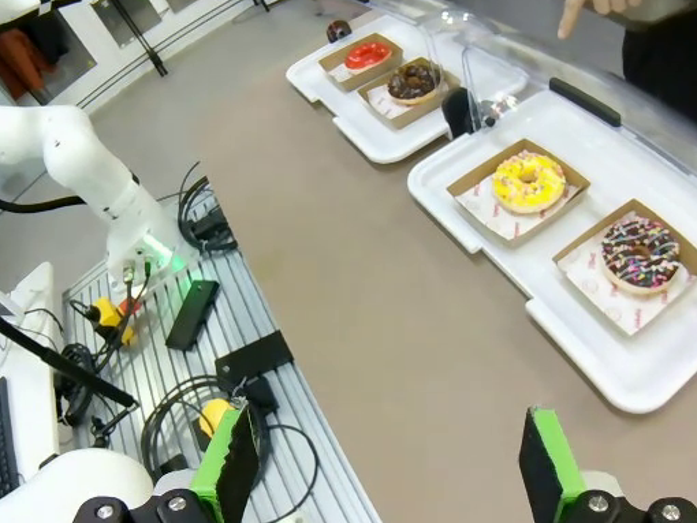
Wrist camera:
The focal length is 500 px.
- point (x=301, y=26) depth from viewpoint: 335.0 centimeters
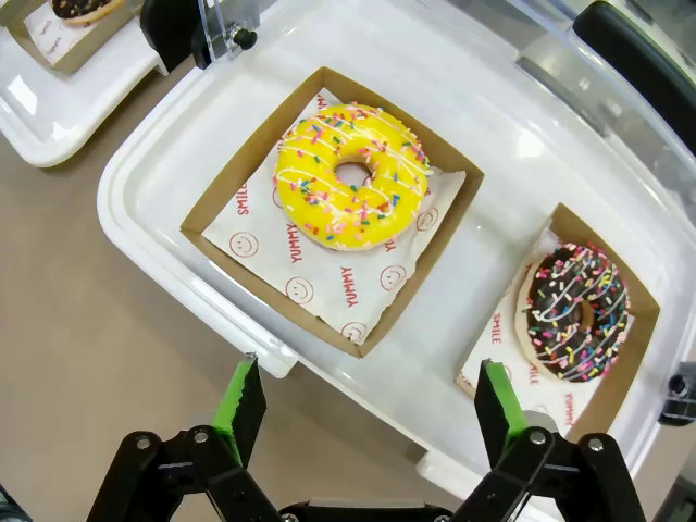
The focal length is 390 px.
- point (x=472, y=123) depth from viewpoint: 27.5 centimeters
